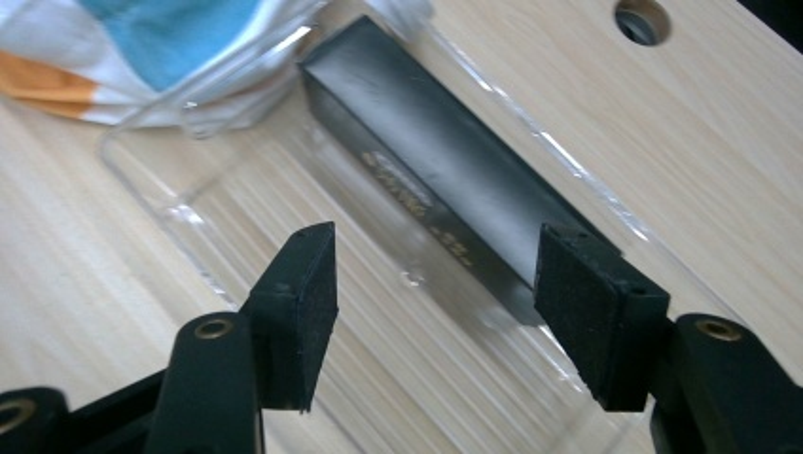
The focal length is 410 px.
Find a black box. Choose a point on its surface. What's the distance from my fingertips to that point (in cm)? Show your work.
Where the fingertips would meet: at (433, 258), depth ≈ 11.2 cm
Black box: at (438, 159), depth ≈ 20.1 cm
Forward = object depth − fingertip depth = 20.1 − 11.2 = 8.9 cm
Right of the fingertips ≈ 1.0 cm
Down from the fingertips ≈ -4.2 cm
Distance = √(forward² + right² + down²) = √(8.9² + 1.0² + (-4.2)²) = 9.9 cm
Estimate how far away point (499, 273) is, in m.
0.211
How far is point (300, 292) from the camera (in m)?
0.072
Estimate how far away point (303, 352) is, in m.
0.074
